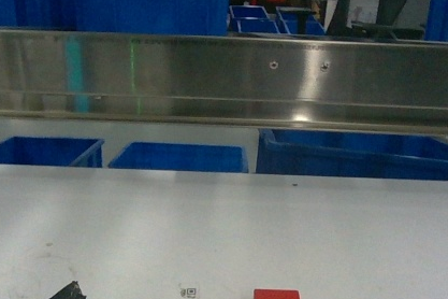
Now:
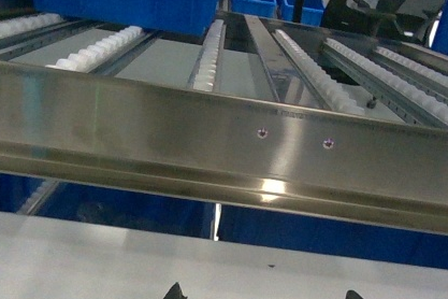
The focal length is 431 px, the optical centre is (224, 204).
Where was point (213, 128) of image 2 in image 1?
[237, 65]
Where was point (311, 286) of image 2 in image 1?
[329, 195]
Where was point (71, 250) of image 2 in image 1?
[134, 184]
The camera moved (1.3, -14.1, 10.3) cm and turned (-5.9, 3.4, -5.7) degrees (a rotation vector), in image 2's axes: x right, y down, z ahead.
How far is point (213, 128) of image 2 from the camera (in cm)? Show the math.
Match in image 1: (237, 65)
Lens distortion: small
Corrected for the turn = (237, 65) rotated by (5.9, -3.4, 5.7) degrees = (228, 15)
Parallax in y = 15 − 128 = -113 px
Pixels from centre = 15 − 204 = -189 px
Depth = (focal length × move down − pixels from centre × move ahead) ÷ parallax = (431 × (-14.1) − (-189) × 10.3) ÷ (-113) = (-6077.1 − (-1946.7)) ÷ (-113) = -4130.4 ÷ (-113) = 36.6 cm
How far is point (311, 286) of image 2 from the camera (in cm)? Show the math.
Match in image 1: (329, 195)
Lens distortion: small
Corrected for the turn = (329, 195) rotated by (5.9, -3.4, 5.7) degrees = (305, 160)
Parallax in y = 160 − 286 = -126 px
Pixels from centre = 160 − 204 = -44 px
Depth = (focal length × move down − pixels from centre × move ahead) ÷ parallax = (431 × (-14.1) − (-44) × 10.3) ÷ (-126) = (-6077.1 − (-453.2)) ÷ (-126) = -5623.9 ÷ (-126) = 44.6 cm
